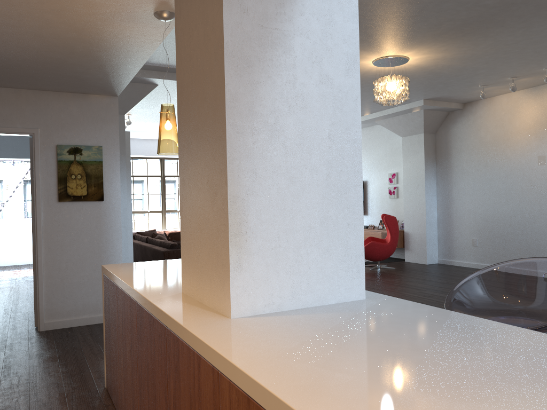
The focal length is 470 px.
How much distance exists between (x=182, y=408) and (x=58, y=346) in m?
3.23

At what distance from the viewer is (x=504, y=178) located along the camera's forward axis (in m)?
7.97

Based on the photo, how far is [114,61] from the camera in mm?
4003

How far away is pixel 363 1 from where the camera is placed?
409 centimetres

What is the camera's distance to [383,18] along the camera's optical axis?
4.49m

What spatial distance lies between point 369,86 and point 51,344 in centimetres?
542

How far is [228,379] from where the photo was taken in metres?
1.25

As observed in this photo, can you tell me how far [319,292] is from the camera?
1.86 meters

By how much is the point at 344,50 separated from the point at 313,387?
1.37m

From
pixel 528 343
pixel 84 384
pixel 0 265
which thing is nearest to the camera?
pixel 528 343

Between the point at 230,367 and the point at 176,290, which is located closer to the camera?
the point at 230,367

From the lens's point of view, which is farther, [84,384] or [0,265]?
[0,265]

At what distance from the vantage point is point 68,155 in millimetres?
5023

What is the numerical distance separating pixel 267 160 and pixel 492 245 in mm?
7547

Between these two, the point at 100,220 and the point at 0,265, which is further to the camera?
the point at 0,265

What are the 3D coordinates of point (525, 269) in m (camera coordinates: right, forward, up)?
(1.06, 1.98, -0.27)

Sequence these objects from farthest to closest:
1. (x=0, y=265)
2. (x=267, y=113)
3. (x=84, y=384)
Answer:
(x=0, y=265), (x=84, y=384), (x=267, y=113)

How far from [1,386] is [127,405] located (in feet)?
4.70

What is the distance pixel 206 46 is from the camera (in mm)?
1834

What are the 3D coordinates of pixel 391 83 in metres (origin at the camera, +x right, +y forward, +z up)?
(1.45, 5.81, 1.50)

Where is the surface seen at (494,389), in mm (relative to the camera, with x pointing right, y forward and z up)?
(468, 1003, -392)

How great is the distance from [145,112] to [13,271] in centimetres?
436

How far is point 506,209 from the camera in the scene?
7.94 metres
